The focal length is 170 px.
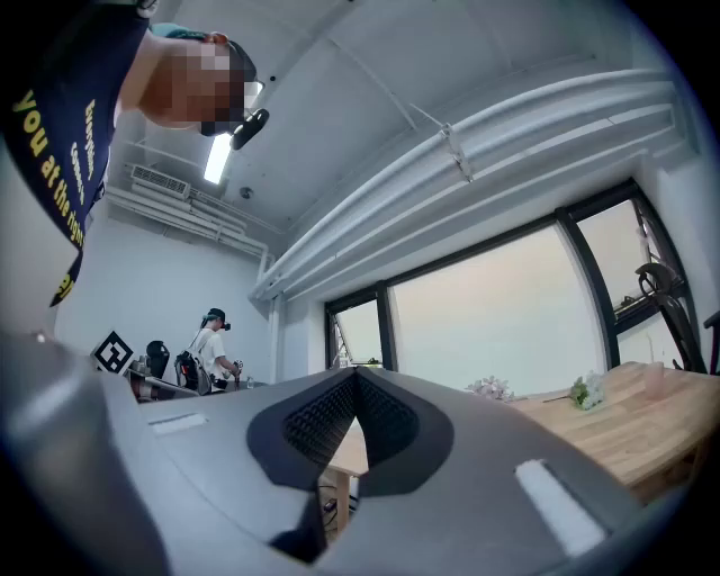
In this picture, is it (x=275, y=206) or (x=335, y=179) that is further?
(x=275, y=206)

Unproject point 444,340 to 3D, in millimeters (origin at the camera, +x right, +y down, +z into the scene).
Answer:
(682, 437, 1250)

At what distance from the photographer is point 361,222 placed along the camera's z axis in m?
1.22

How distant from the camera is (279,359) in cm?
224.4

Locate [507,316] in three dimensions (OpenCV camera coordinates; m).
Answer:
(1.042, 0.218, 0.970)

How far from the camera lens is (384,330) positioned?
155.1cm

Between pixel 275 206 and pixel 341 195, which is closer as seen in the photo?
pixel 341 195

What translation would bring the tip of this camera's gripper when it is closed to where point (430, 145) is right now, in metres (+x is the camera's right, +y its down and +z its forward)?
(0.375, -0.782, 0.598)

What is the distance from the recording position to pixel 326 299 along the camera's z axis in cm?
215.5

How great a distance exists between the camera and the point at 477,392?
1.715ft

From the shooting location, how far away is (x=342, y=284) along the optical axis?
1742 mm

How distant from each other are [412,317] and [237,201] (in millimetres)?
2899

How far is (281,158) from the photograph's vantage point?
170.4cm

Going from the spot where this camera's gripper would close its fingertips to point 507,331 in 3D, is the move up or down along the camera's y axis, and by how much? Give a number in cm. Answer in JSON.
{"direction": "down", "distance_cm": 26.5}

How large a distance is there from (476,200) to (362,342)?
182.6 cm

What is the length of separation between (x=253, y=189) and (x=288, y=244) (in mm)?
1014

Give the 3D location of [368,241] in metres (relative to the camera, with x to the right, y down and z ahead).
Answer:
(0.078, -0.390, 1.473)

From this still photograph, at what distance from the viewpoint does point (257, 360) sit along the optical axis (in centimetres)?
225.2

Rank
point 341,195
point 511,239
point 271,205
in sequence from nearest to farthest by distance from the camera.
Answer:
point 511,239 → point 341,195 → point 271,205

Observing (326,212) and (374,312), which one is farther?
(326,212)

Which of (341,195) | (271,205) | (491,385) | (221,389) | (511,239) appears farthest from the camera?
(271,205)

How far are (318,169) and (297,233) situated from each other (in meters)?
1.04

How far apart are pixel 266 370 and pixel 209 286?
60.35 inches

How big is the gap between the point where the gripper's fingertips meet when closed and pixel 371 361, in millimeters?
1981

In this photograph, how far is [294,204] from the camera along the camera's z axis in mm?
2369

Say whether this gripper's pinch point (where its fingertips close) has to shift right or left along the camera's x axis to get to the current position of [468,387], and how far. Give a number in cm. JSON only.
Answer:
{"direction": "right", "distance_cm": 46.9}

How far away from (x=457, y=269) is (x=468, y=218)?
1.470 feet
